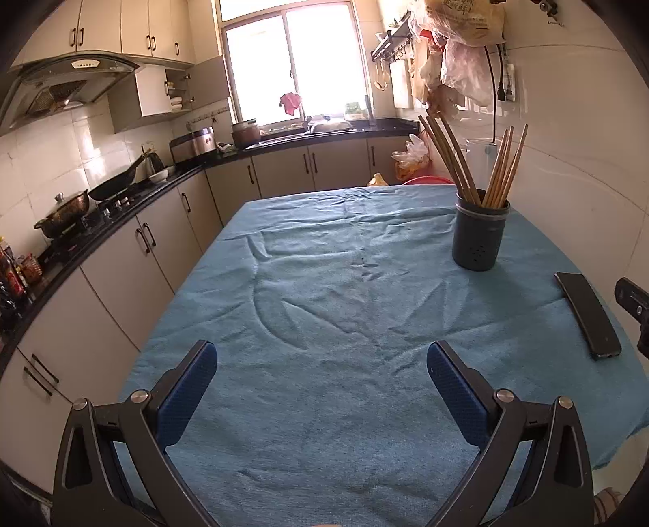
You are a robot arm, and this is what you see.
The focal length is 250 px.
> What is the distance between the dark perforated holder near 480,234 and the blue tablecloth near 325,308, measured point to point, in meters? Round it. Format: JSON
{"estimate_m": 0.23}
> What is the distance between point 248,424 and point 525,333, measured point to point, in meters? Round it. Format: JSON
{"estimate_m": 0.31}
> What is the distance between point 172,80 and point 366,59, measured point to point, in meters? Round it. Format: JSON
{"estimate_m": 1.64}
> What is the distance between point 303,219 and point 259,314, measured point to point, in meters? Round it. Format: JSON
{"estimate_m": 0.28}
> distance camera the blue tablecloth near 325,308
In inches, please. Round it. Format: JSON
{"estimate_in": 12}
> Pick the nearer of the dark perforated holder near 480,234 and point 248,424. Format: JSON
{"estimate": "point 248,424"}
